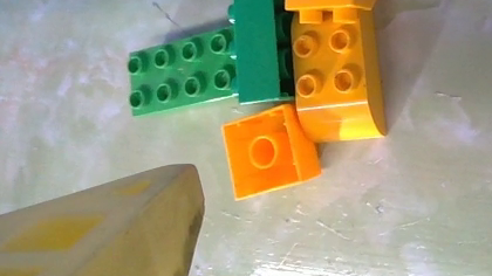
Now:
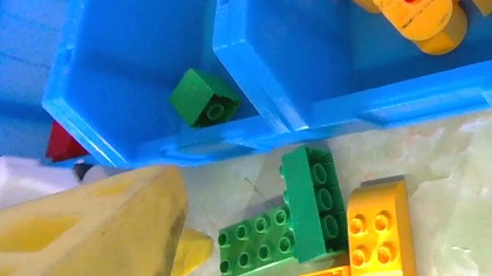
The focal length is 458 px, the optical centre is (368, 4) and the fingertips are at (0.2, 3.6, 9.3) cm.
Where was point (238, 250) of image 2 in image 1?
[155, 81]
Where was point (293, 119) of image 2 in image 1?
out of view
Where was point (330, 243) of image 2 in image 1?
[286, 85]
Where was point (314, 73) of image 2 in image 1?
out of view
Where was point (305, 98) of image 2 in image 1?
out of view
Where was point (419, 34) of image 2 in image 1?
out of view
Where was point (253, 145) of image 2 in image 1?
out of view
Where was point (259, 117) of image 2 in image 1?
out of view
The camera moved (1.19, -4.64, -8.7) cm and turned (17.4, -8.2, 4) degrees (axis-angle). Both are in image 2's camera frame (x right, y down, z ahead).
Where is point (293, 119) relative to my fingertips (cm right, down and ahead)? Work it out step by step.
In image 1: out of view, so can't triangulate
Depth by eye ≈ 25.8 cm
Right of the camera = (x - centre x) · depth / focal length = (293 - 368) · 25.8 / 458 = -4.2 cm
Down from the camera = (y - centre y) · depth / focal length = (119 - 4) · 25.8 / 458 = 6.5 cm
Offset = (right, down, depth) - fingertips = (-4.2, 6.5, 25.8) - (0.2, 3.6, 9.3) = (-4.4, 2.9, 16.5) cm
Between the fingers? no
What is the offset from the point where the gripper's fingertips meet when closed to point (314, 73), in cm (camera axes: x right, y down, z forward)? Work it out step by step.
In image 1: out of view, so can't triangulate
Depth by eye ≈ 28.0 cm
Right of the camera = (x - centre x) · depth / focal length = (314 - 368) · 28.0 / 458 = -3.3 cm
Down from the camera = (y - centre y) · depth / focal length = (73 - 4) · 28.0 / 458 = 4.2 cm
Offset = (right, down, depth) - fingertips = (-3.3, 4.2, 28.0) - (0.2, 3.6, 9.3) = (-3.5, 0.6, 18.7) cm
Between the fingers? no
